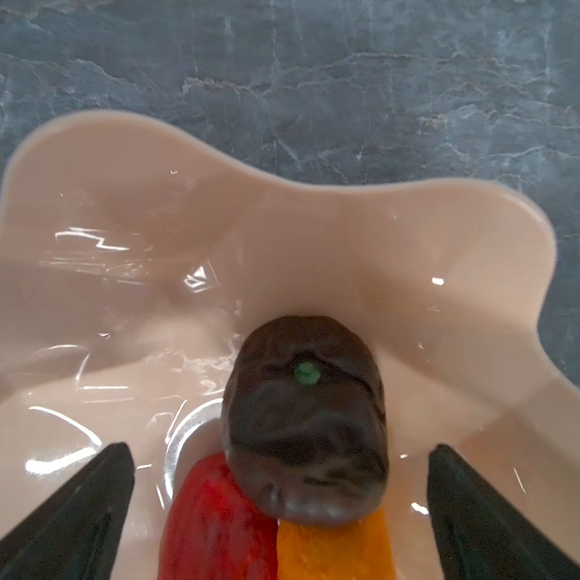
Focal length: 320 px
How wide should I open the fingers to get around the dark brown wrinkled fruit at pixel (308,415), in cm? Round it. ~5 cm
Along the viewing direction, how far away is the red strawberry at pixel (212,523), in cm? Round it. ~11 cm
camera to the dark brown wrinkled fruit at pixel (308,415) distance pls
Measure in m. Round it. ~0.09 m
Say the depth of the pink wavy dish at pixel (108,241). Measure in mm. ~88 mm
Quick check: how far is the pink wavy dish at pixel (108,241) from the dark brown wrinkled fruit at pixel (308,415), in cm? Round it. ~7 cm
